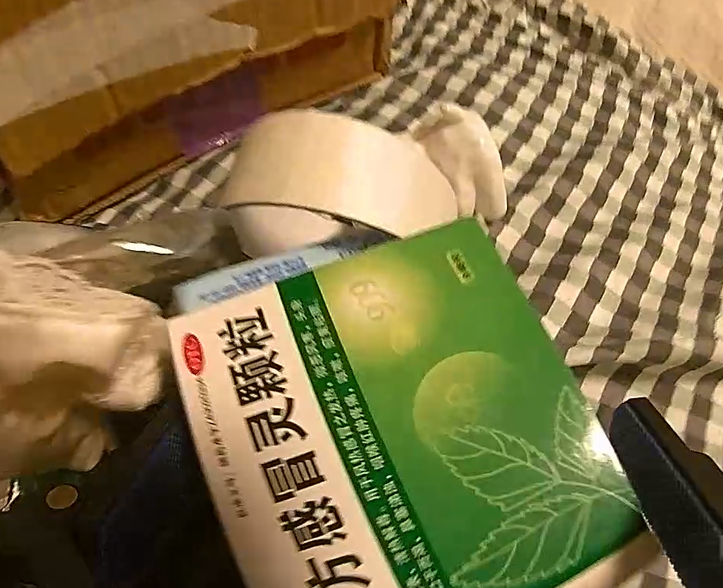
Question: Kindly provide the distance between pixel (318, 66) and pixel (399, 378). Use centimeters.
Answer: 19.0 cm

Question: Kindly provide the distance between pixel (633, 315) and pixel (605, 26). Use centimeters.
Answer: 22.7 cm

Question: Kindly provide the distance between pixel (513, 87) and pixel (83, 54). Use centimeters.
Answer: 22.9 cm

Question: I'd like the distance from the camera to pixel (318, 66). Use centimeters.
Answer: 22.5 cm

